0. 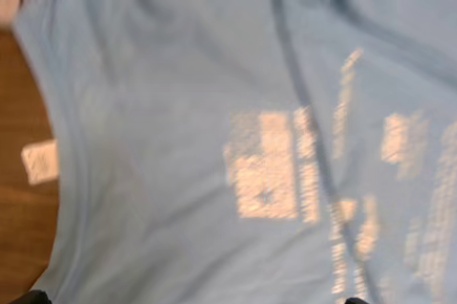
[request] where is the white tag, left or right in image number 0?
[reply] Left
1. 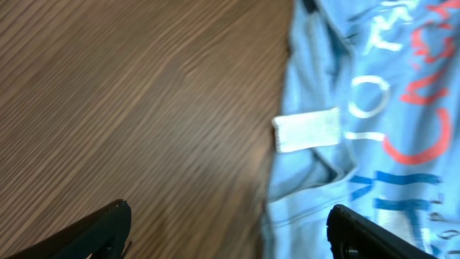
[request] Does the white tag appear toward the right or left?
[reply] Right
